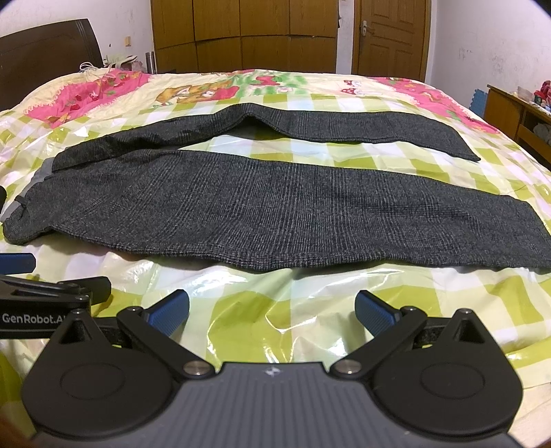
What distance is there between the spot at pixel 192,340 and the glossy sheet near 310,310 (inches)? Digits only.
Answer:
3.0
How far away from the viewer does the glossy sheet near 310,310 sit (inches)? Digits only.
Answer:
6.3
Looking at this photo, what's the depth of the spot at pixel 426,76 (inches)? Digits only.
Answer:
88.8
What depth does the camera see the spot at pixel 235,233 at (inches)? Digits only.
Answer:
8.7
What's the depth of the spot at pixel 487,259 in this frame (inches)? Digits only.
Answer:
6.6
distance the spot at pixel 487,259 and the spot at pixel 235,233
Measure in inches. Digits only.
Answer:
9.2
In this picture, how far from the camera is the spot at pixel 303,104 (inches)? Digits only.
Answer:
19.8
